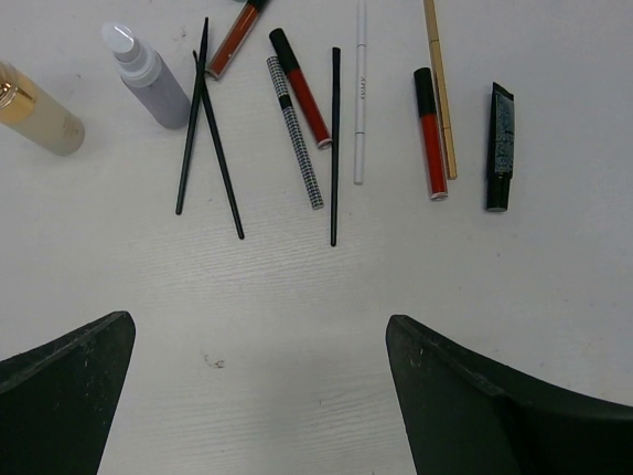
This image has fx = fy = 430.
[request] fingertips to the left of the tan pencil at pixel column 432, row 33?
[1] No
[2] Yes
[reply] [2] Yes
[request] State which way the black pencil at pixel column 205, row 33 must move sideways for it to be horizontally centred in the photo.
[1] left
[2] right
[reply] [2] right
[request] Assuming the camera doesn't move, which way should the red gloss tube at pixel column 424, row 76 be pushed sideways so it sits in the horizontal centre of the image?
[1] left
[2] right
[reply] [1] left
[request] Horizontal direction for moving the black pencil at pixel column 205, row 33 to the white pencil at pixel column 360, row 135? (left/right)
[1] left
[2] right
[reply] [2] right
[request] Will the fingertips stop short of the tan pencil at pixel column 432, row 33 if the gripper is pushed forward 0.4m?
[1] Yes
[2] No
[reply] [2] No
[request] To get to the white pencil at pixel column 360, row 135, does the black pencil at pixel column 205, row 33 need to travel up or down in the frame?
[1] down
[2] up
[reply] [1] down
